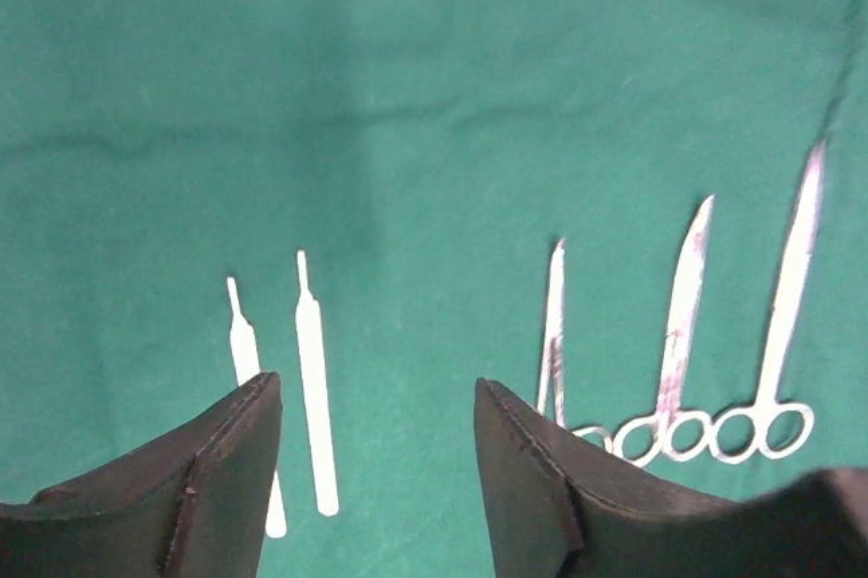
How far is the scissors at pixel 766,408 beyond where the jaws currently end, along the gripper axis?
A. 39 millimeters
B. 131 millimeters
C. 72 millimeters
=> C. 72 millimeters
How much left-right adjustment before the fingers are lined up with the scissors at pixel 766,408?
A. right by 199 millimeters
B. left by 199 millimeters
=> A. right by 199 millimeters
